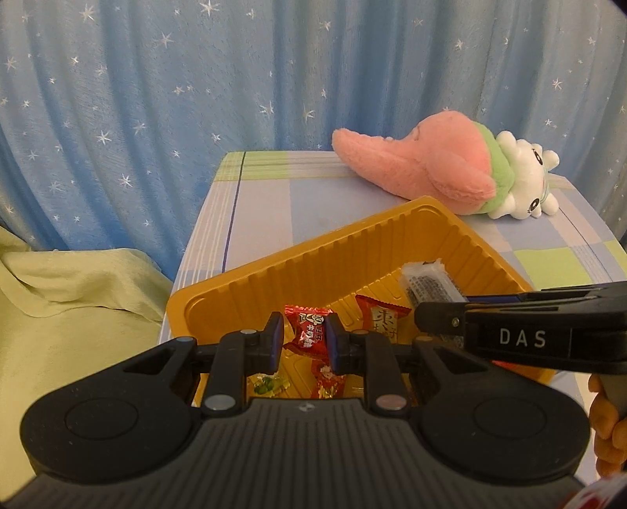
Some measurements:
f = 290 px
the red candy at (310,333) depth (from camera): 0.15 meters
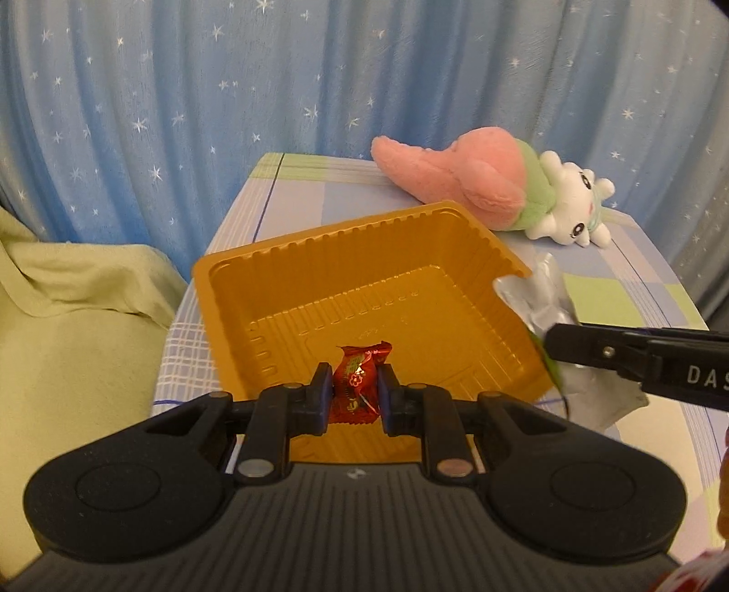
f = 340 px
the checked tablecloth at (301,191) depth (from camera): 0.46 meters
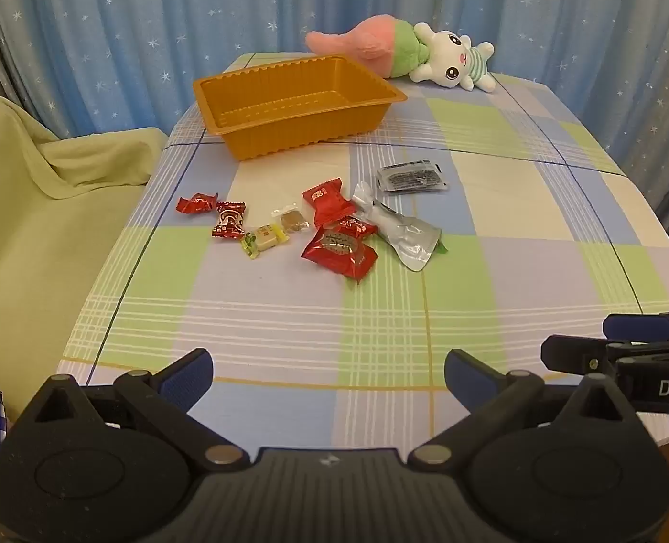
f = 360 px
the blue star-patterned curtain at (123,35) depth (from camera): 0.74 meters
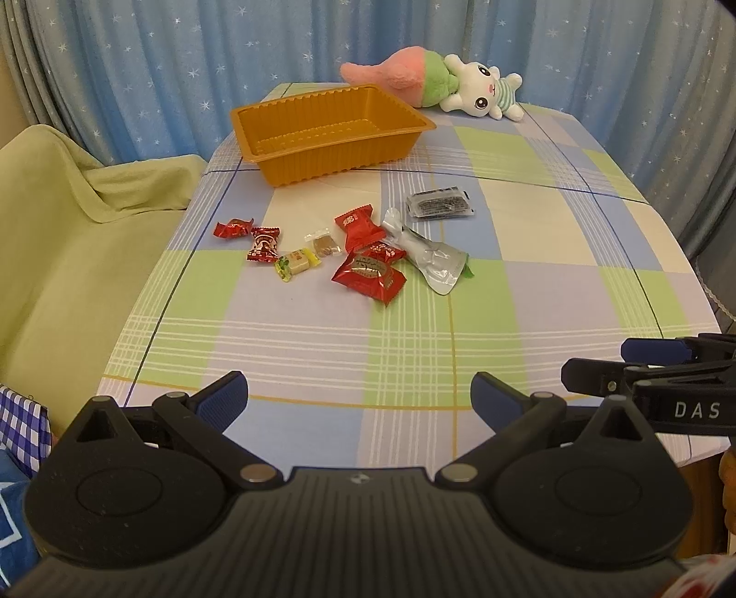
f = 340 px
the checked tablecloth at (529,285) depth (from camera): 0.36 meters
